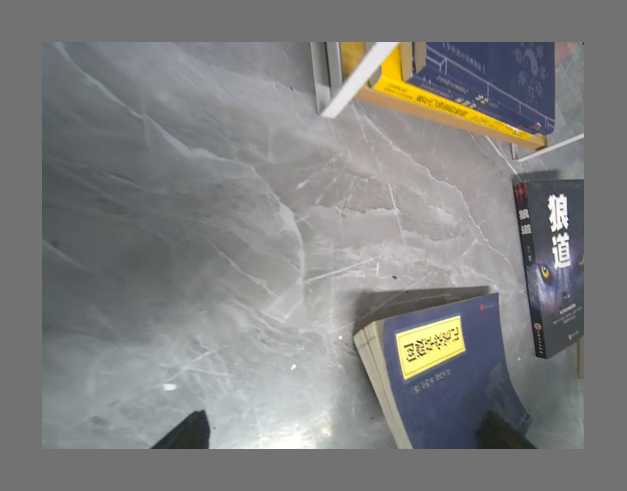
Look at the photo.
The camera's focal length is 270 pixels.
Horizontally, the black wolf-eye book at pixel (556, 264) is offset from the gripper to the right.
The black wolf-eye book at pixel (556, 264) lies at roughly 0.371 m from the camera.
